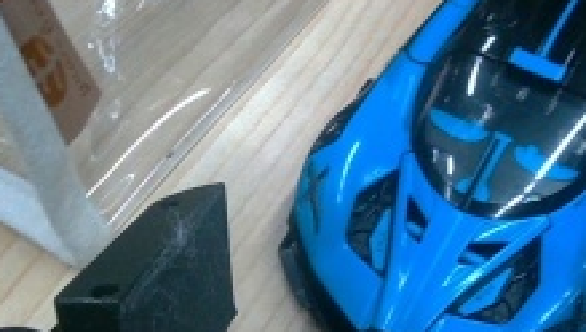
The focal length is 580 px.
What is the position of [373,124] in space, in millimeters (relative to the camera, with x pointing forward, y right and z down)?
(124, 17, -9)

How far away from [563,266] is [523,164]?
0.071 ft

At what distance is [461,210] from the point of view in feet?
0.36

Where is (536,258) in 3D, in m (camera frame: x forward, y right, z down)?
(0.103, 0.046, 0.017)

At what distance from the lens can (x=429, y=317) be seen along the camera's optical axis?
0.10 m

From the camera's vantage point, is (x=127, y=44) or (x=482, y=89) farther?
(x=127, y=44)

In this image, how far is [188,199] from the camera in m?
0.09

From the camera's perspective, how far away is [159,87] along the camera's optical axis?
167 millimetres

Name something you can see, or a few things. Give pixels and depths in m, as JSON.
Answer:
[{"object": "blue toy car", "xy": [507, 140], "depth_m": 0.114}]

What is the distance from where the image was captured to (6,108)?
0.344 feet

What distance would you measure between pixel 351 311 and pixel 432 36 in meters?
0.07

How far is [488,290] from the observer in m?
0.10

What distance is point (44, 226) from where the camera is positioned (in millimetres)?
141

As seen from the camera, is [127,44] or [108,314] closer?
[108,314]

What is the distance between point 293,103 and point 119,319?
0.10 meters

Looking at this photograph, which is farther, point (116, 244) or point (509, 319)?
point (509, 319)

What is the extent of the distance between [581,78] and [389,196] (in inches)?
1.94

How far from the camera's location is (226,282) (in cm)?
9.2
